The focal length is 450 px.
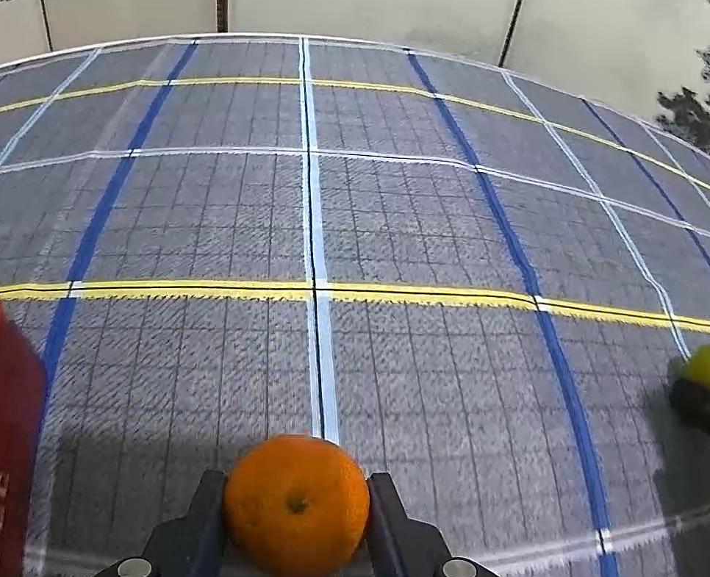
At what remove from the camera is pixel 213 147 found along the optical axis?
0.25m

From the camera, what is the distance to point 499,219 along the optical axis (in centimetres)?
24.0

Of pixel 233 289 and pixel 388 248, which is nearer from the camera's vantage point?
pixel 233 289

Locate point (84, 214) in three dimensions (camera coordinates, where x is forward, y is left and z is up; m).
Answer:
(0.196, 0.133, 0.042)

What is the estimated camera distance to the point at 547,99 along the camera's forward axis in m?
0.41

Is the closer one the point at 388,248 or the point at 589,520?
the point at 589,520

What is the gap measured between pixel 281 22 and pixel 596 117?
52.7 cm

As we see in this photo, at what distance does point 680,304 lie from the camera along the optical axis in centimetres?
23.1

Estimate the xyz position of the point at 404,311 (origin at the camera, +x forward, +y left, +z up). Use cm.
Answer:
(18.3, -2.0, -0.9)

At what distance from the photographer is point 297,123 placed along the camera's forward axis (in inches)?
10.87

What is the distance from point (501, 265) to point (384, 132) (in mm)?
123

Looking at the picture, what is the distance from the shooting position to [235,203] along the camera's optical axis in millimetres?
213

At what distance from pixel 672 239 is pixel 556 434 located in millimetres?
230

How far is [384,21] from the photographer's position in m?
0.69

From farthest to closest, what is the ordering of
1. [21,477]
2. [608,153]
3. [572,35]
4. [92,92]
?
[572,35], [608,153], [92,92], [21,477]

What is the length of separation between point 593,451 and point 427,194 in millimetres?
153

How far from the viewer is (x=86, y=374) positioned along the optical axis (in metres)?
0.14

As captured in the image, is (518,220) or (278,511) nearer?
(278,511)

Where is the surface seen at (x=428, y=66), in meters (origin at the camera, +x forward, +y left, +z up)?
(0.397, -0.076, 0.216)

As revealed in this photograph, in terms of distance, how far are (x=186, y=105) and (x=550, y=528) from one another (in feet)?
1.04

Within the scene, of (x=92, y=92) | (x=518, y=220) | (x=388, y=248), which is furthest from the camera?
(x=92, y=92)

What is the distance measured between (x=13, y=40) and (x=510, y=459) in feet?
4.01

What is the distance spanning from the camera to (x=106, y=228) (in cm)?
19.1
